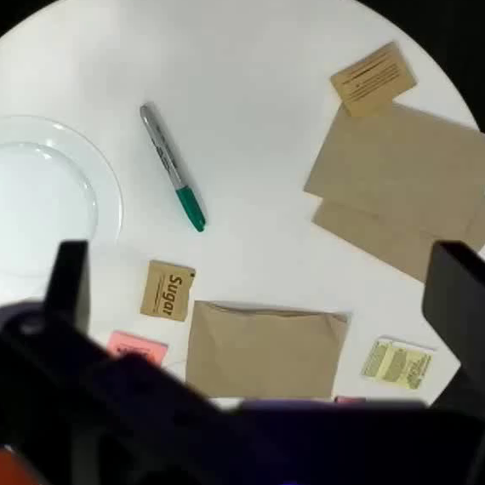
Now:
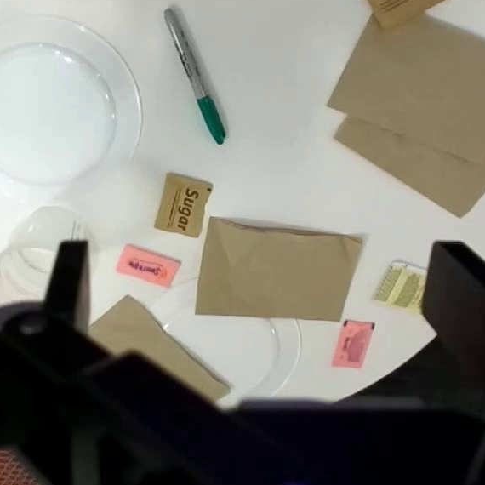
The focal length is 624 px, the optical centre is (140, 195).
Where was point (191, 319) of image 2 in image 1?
hidden
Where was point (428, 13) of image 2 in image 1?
[396, 100]
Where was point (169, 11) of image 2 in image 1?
[145, 107]
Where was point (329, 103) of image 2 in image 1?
[306, 188]
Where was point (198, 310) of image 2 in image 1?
hidden
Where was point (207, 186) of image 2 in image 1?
[190, 272]
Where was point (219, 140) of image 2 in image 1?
[199, 228]
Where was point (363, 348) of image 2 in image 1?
hidden
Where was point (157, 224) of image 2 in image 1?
[143, 310]
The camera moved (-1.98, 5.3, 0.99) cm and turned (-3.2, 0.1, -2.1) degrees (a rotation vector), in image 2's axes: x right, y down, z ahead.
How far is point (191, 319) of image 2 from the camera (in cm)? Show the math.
Same point in image 1: hidden, so can't triangulate
Depth by eye: about 68.9 cm
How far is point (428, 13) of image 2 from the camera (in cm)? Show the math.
Same point in image 1: (396, 100)
Lens distortion: small
With the camera's turn undone = (396, 100) rotated by (3.2, -0.1, 2.1) degrees = (401, 74)
Disparity in y = 74 - 13 = 61 px
Pixels from centre = 74 - 195 = -121 px
Depth = (focal length * move down - pixels from centre * move ahead) / disparity = (624 * 5.3 - (-121) * 0.99) / 61 = (3307.2 - (-119.79)) / 61 = 3426.99 / 61 = 56.2 cm
